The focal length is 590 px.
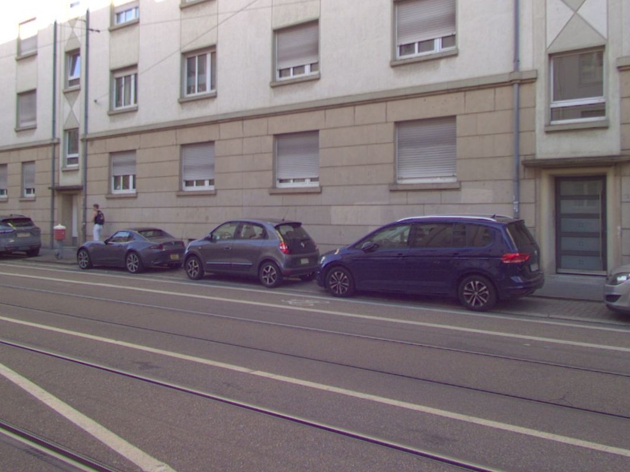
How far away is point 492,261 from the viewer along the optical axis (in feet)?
34.1

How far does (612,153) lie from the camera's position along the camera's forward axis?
12989mm

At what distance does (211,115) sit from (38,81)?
36.7ft

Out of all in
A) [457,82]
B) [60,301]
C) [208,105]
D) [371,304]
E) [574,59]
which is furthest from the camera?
[208,105]

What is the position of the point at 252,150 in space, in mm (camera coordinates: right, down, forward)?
(-1996, -2627, 18487)

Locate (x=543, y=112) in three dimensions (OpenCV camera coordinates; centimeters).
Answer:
(518, -274, 1371)

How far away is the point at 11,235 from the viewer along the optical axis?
67.4 ft

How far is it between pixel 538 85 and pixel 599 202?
9.51 feet

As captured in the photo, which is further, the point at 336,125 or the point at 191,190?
the point at 191,190

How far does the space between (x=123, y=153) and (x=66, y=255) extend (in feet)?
14.7

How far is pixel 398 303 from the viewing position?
38.1 feet

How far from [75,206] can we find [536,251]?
794 inches

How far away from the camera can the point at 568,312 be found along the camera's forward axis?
1054 centimetres

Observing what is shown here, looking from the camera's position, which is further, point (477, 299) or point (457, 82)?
point (457, 82)

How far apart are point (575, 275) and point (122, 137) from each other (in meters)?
16.2

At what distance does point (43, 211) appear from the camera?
2527 centimetres

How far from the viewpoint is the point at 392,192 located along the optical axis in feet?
51.9

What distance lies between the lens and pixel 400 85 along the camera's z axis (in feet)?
51.2

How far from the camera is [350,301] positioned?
11.7 metres

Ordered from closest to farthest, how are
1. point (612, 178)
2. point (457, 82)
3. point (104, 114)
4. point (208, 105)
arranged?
1. point (612, 178)
2. point (457, 82)
3. point (208, 105)
4. point (104, 114)

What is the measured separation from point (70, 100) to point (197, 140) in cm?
813

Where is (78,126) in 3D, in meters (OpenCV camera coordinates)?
(-9.93, -4.45, 23.87)

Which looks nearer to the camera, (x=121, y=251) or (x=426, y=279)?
(x=426, y=279)
